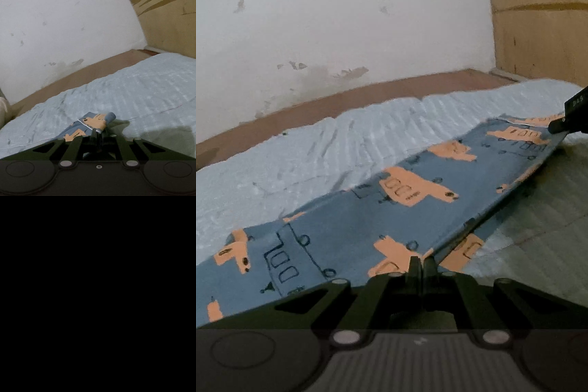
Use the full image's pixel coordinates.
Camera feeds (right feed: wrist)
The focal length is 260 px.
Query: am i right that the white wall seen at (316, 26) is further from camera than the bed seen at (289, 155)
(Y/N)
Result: Y
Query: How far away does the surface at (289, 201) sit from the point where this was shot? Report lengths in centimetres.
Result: 33.1 centimetres
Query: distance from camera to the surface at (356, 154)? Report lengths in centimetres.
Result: 40.0 centimetres
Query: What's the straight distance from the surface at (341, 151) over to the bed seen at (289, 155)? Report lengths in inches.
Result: 4.9 inches
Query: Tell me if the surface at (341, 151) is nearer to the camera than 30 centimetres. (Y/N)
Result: N
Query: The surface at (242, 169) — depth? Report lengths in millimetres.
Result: 477 millimetres
